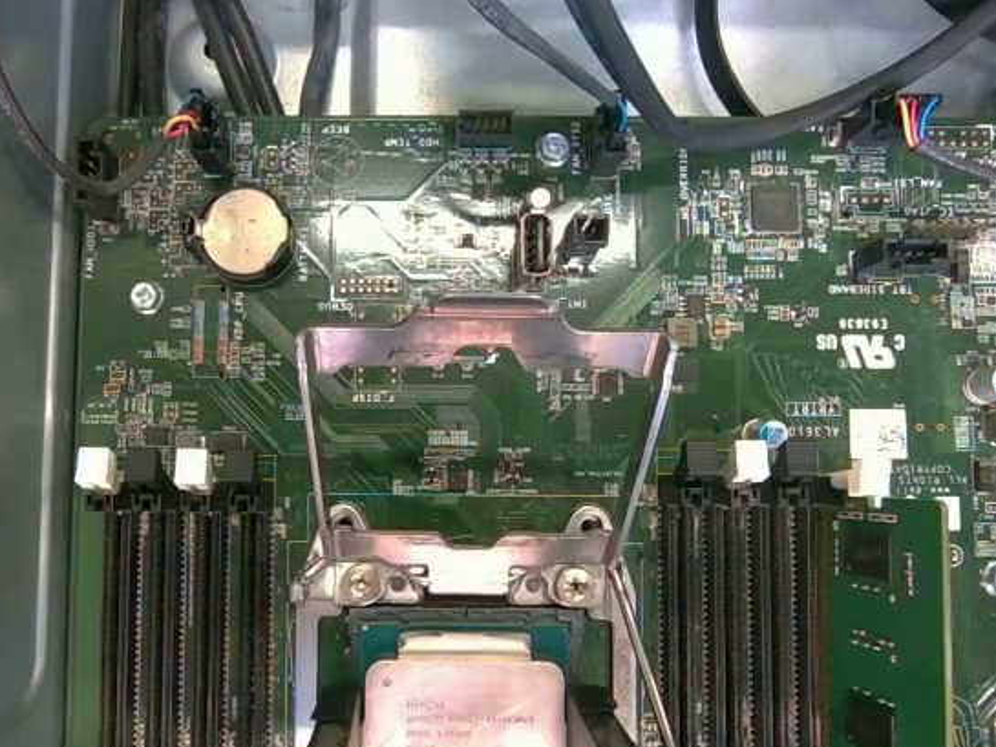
[INFO] the chip at (775, 203)_width: 1.1 cm
[INFO] the chip at (775, 203) camera range: 16.7 cm
